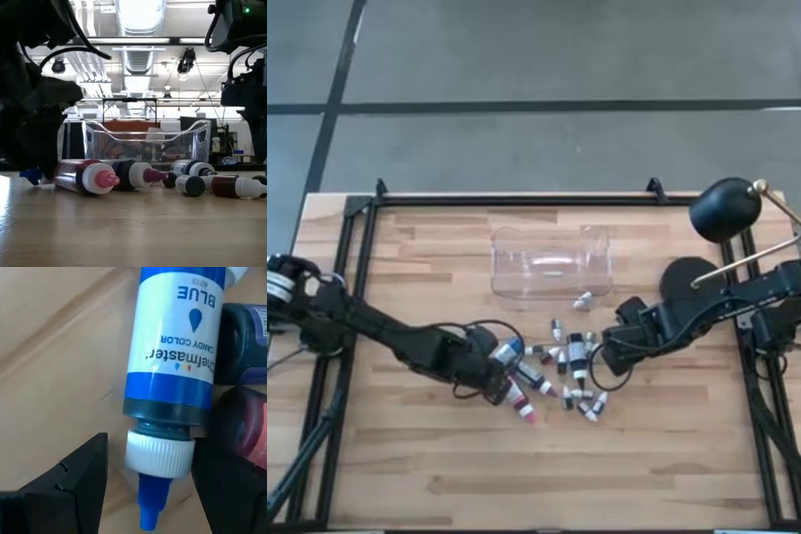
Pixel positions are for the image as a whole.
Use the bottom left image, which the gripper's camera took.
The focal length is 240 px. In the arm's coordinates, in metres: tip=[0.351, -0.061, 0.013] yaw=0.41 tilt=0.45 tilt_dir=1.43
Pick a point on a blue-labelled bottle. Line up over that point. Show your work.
Blue-labelled bottle: pixel (176, 348)
Spot straight below the gripper: (151, 444)
Offset right in the picture ~ 0.000 m
Offset up in the picture ~ 0.037 m
Picture right, in the arm's axes = (cos(yaw), sin(yaw)) = (cos(0.41), sin(0.41)) = (0.917, 0.399)
Picture up, in the arm's axes = (-sin(yaw), cos(yaw)) = (-0.399, 0.917)
Move = offset right * picture right + offset up * picture up = 0.000 * (0.917, 0.399) + 0.037 * (-0.399, 0.917) = (-0.015, 0.034) m
Goal = tip + move = (0.351, -0.061) + (-0.015, 0.034) = (0.336, -0.027) m
Distance to move = sqrt((-0.015)**2 + 0.034**2) = 0.037 m
Lined up before the move (within 0.02 m)? 0.037 >= 0.02, so no
